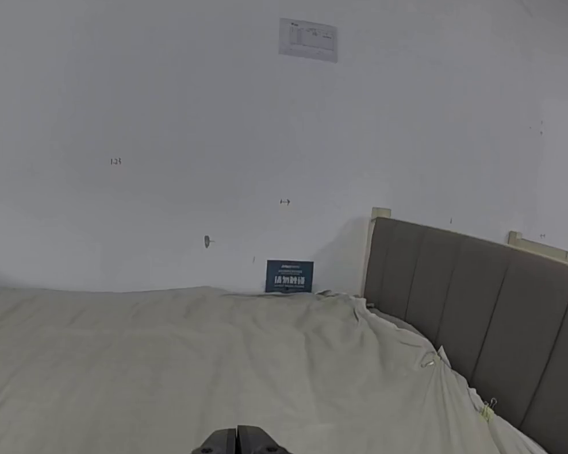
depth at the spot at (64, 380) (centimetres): 46
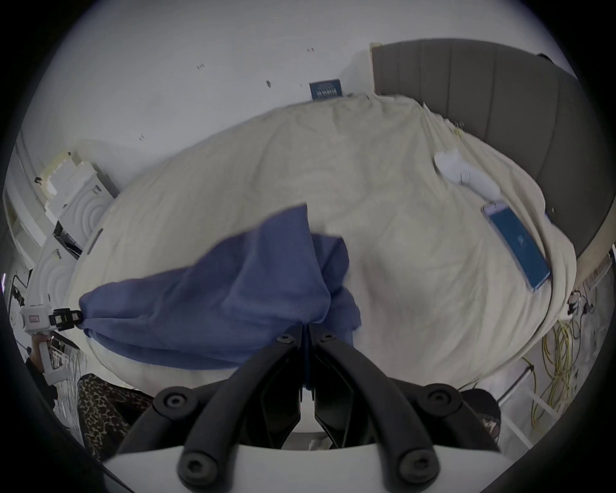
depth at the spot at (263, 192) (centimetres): 31
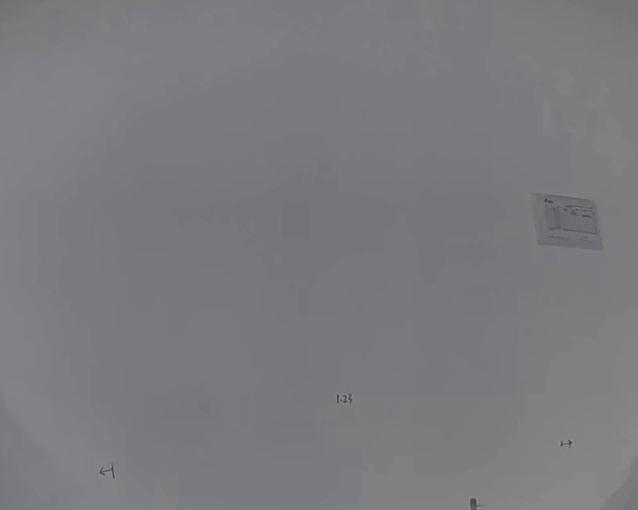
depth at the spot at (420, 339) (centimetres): 116
